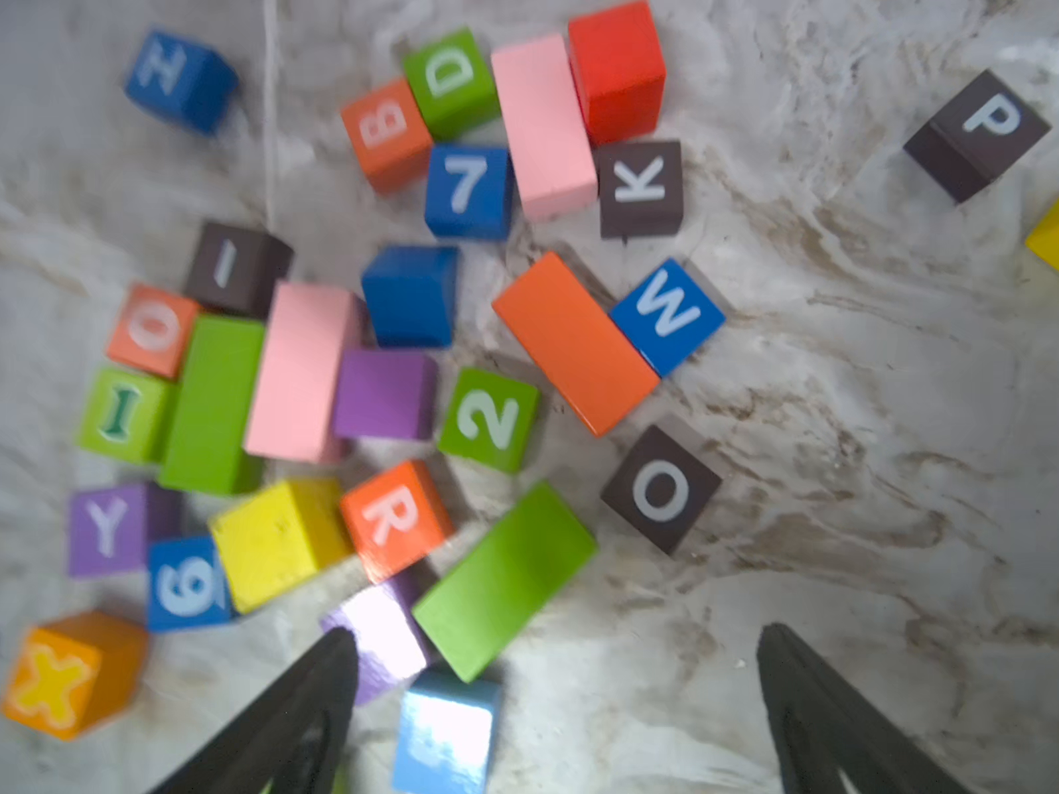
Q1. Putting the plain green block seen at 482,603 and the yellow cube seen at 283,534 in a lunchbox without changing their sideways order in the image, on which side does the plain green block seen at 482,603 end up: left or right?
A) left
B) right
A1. B

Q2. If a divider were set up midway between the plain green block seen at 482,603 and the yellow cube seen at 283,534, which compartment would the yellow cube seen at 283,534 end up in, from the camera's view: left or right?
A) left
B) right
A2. A

